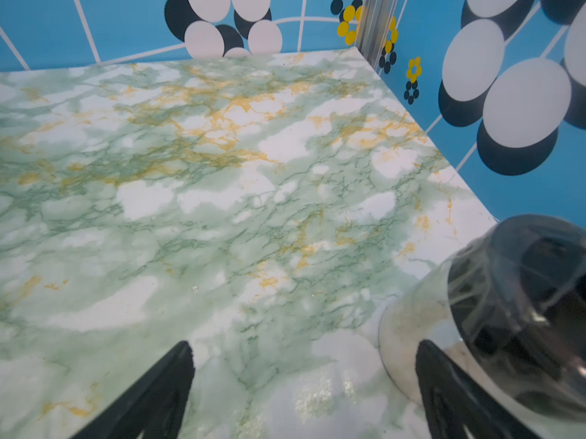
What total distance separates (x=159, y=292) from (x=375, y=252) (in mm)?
173

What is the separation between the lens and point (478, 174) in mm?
315

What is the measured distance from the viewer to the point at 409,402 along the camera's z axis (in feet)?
0.51

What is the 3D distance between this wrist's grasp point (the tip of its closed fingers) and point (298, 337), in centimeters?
8.0

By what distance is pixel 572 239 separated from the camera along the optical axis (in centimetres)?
9.1

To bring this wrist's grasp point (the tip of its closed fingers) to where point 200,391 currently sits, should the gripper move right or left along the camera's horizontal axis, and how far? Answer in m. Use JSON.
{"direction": "left", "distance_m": 0.055}

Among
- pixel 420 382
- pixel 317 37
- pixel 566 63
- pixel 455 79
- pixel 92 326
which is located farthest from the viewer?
pixel 317 37

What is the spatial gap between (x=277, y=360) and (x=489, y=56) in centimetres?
37.1

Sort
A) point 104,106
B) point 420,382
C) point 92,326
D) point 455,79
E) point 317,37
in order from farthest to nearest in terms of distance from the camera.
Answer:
point 317,37 > point 455,79 > point 104,106 > point 92,326 > point 420,382

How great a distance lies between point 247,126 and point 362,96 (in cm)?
17.0

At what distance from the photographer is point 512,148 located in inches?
10.85

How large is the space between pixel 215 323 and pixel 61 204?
166 mm

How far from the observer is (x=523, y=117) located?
261 mm

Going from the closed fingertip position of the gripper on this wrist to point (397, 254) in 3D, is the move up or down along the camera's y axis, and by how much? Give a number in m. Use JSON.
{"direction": "up", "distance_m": 0.022}

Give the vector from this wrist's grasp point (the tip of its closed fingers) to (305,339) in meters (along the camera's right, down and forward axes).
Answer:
(0.009, 0.028, 0.075)

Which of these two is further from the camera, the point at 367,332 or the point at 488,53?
the point at 488,53

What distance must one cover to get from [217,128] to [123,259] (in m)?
0.16

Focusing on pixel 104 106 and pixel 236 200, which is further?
pixel 104 106

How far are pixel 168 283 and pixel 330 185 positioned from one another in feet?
0.54

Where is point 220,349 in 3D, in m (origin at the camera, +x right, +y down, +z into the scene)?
(-0.048, 0.079, 0.162)

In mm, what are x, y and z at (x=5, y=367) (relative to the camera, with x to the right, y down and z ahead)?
(-171, 82, 146)

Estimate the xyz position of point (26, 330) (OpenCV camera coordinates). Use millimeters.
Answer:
(-170, 66, 156)

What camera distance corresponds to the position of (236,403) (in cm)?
14.8

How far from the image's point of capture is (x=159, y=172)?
0.23 m

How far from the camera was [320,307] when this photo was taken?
183 mm

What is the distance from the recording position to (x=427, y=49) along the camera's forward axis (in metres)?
0.36
